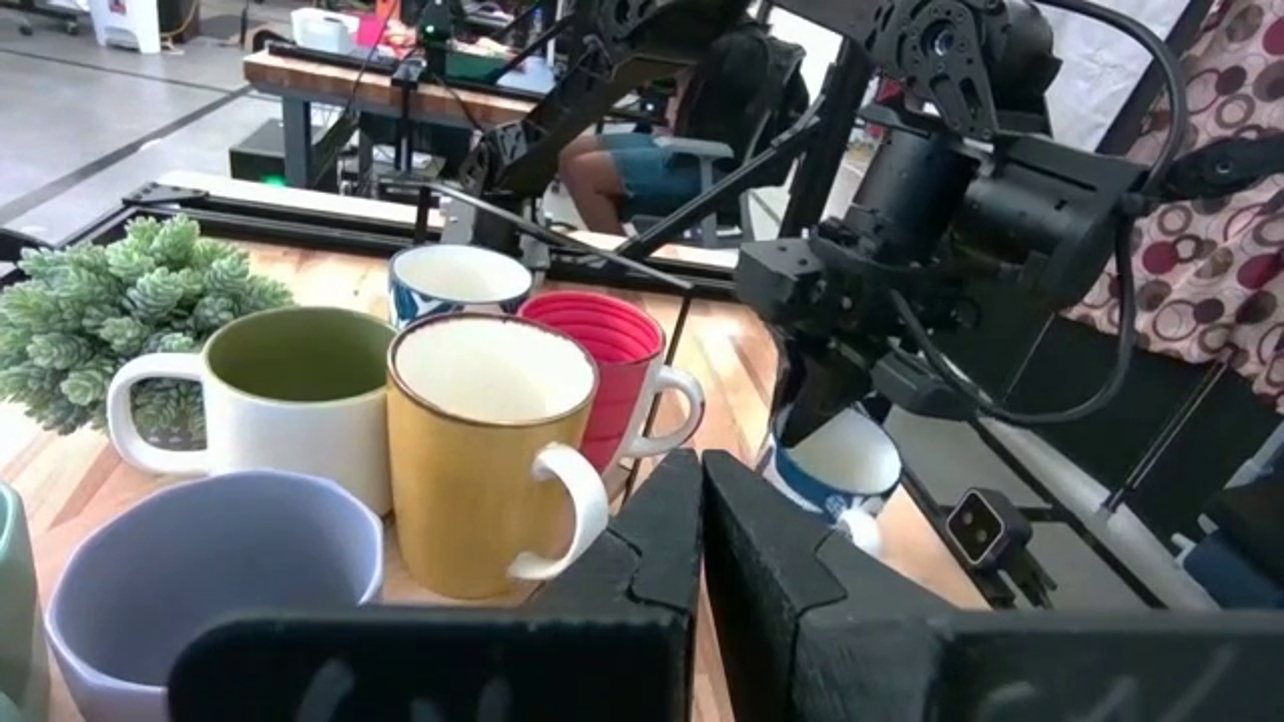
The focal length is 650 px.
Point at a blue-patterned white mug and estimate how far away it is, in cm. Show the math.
Position in the image: (448, 279)
Edges: (389, 290), (526, 270)
Size in pixels = √((526 - 389)² + (290 - 270)²) = 138 px
Actual size ≈ 8.2 cm
Depth = focal length · actual size / size in pixels = 650 · 8.2 / 138 = 38.6 cm
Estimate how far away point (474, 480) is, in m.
0.28
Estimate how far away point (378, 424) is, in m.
0.31
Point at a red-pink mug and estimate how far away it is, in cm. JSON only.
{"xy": [604, 321], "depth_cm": 39.8}
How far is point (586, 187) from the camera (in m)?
1.70
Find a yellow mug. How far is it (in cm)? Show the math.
Position in the image: (492, 378)
Edges: (485, 315), (507, 591)
Size in pixels = √((507 - 485)² + (591 - 315)²) = 277 px
Actual size ≈ 13.7 cm
Depth = focal length · actual size / size in pixels = 650 · 13.7 / 277 = 32.1 cm
